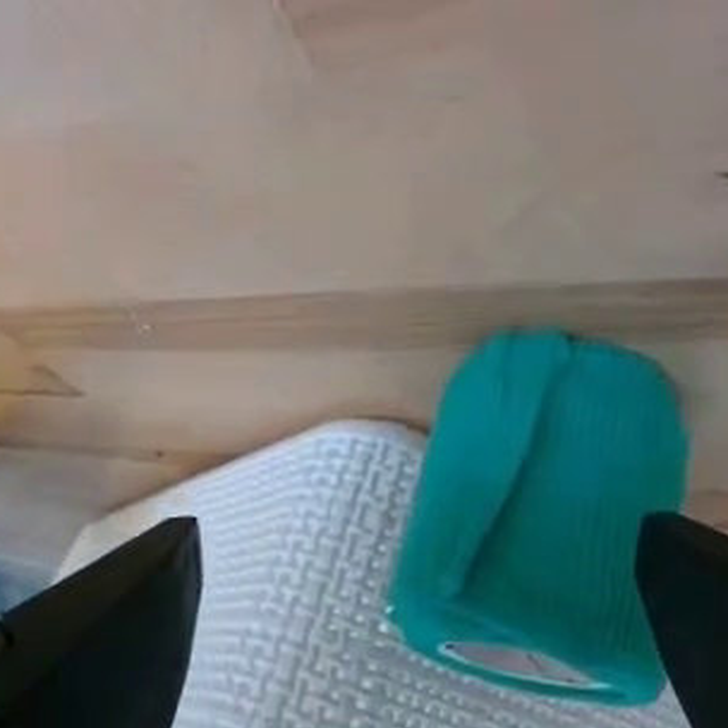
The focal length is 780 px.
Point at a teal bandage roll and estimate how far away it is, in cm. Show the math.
Pixel: (556, 446)
Opposite edges: (520, 688), (568, 339)
Apparent size = √((568 − 520)² + (688 − 339)²) = 352 px
Physical size ≈ 6.4 cm
Depth = focal length × physical size ÷ apparent size = 780 × 6.4 ÷ 352 = 14.2 cm
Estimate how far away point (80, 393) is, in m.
0.231
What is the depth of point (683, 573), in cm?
9.6
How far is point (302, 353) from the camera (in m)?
0.169
